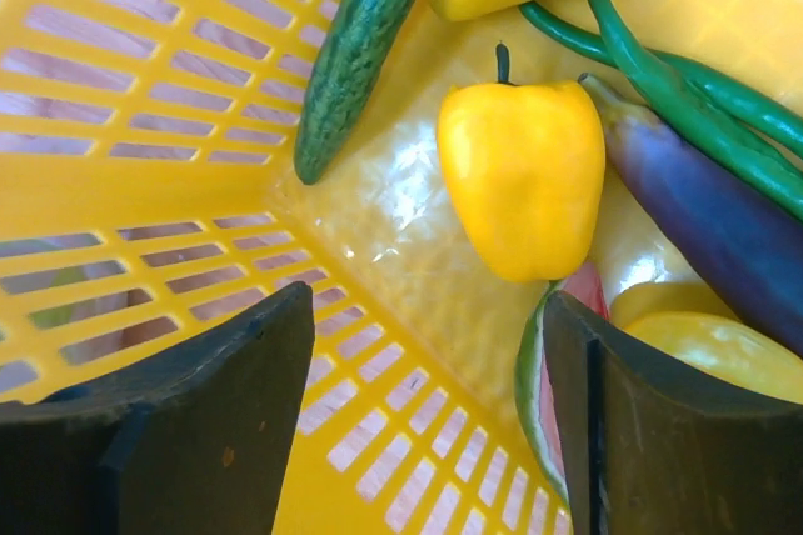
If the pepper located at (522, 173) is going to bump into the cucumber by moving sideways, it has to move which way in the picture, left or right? Left.
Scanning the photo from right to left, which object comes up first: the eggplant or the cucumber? The eggplant.
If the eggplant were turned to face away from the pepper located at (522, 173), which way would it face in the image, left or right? Right.
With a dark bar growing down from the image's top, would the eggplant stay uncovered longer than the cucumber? Yes.
